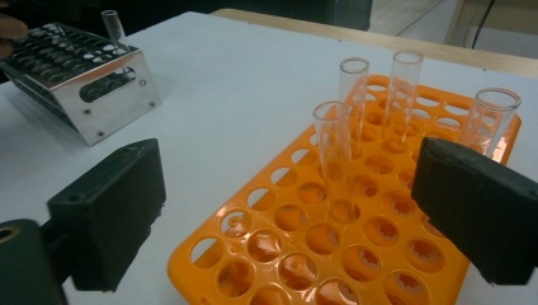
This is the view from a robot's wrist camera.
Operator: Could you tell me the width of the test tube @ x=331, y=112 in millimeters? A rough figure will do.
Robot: 14 mm
